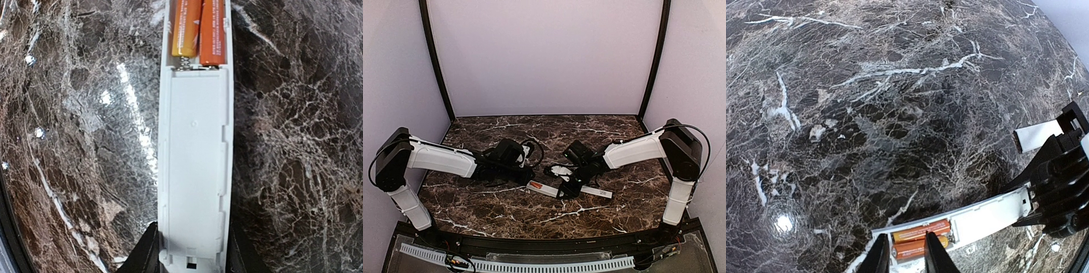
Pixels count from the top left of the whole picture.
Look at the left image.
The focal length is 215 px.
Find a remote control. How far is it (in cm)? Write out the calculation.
Location: (194, 160)
Edges: (159, 121), (233, 122)
Span in the image = sqrt((233 - 159)**2 + (122 - 121)**2) = 74 px
Physical span ~ 2.9 cm
Depth = focal length * physical span / span in the image = 215 * 2.9 / 74 = 8.4 cm
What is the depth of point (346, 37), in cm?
8.8
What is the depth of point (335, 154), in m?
0.09
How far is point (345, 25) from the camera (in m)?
0.09
